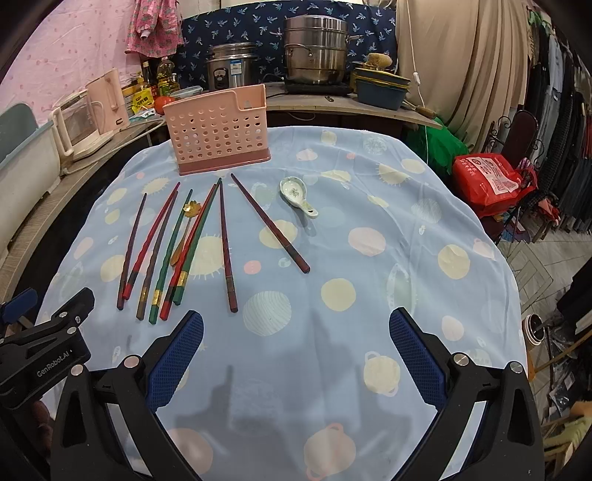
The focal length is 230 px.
farther from viewpoint the spot at pixel (407,385) vs the spot at pixel (326,58): The spot at pixel (326,58).
depth offset the spot at pixel (260,272) relative to the spot at pixel (141,382): 19 cm.
camera depth of the spot at pixel (337,303): 21 cm.
measured distance the spot at pixel (326,58) to the spot at pixel (141,382): 101 cm.
the spot at pixel (215,409) distance to camera: 15 cm.
camera depth of the spot at pixel (383,315): 20 cm.
the spot at pixel (337,303) → the spot at pixel (407,385) length: 10 cm.
